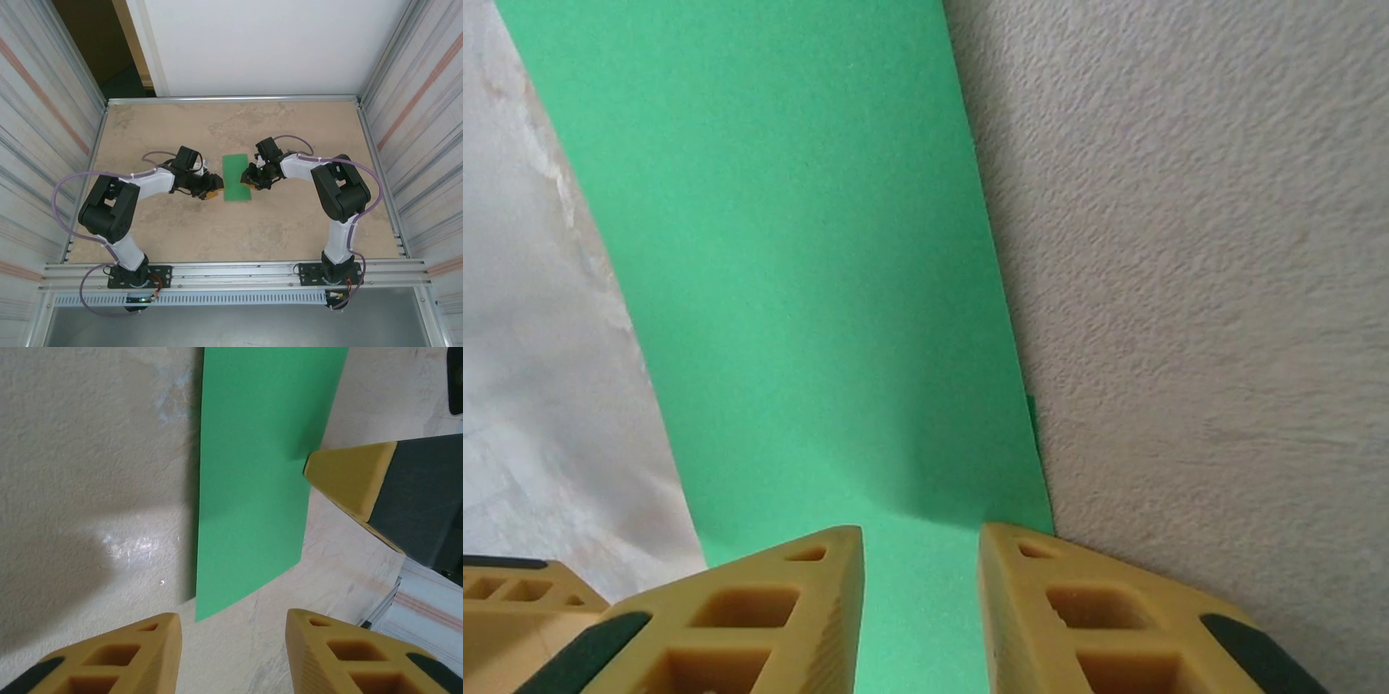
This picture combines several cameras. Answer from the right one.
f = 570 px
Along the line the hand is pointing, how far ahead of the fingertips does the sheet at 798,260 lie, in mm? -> about 21 mm
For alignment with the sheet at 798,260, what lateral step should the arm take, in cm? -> left by 2.2 cm
